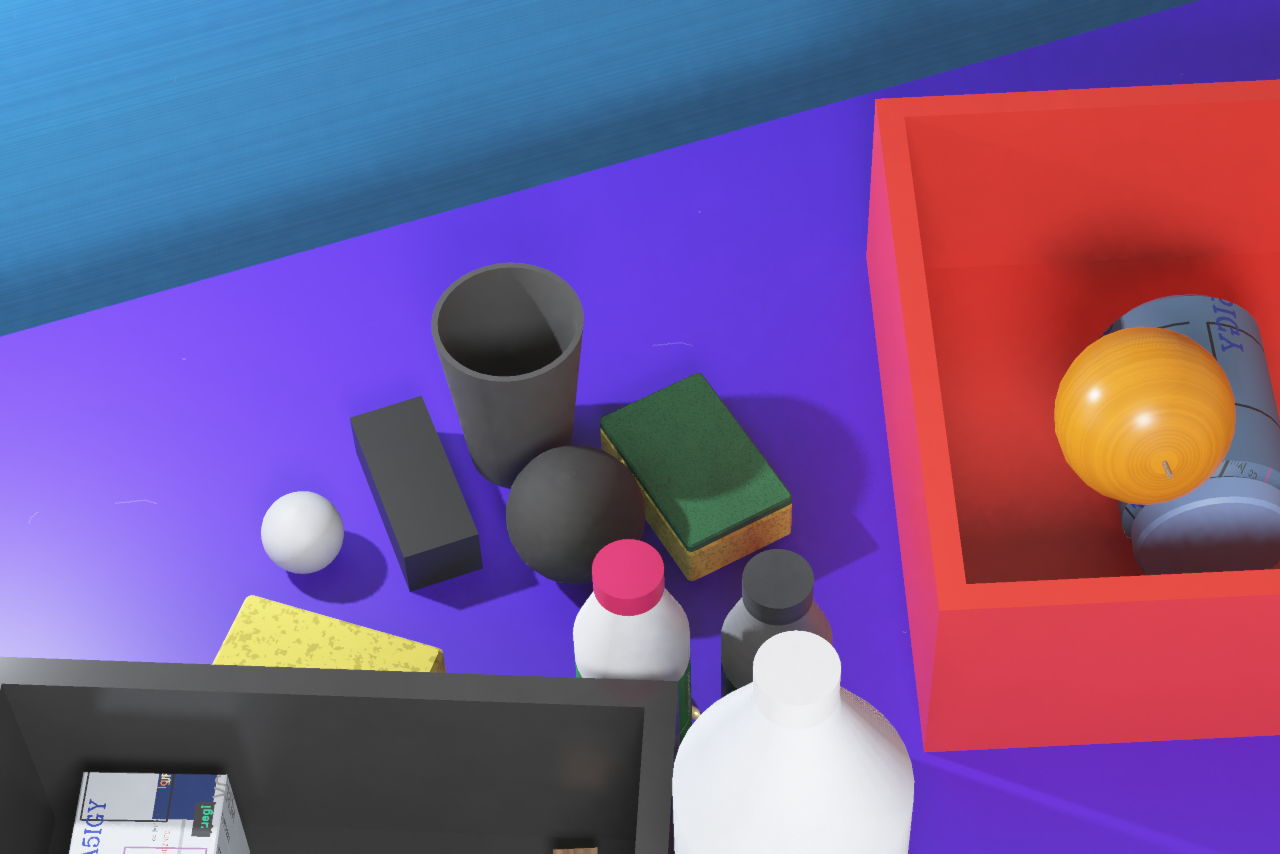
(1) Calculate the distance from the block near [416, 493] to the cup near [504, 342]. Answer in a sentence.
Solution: The real-world distance between the block near [416, 493] and the cup near [504, 342] is approximately 0.09 metres.
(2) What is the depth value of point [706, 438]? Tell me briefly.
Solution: Point [706, 438] sits 1.35 metres from the camera.
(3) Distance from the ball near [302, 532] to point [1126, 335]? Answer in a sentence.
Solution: The 3D distance between point [1126, 335] and the ball near [302, 532] comes to 0.40 metres.
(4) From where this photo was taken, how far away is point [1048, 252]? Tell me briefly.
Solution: The depth at point [1048, 252] is 1.44 metres.
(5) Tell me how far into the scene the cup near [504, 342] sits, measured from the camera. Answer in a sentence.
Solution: The z-distance from the camera to the cup near [504, 342] is 1.37 metres.
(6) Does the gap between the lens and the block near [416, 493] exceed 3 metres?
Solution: no
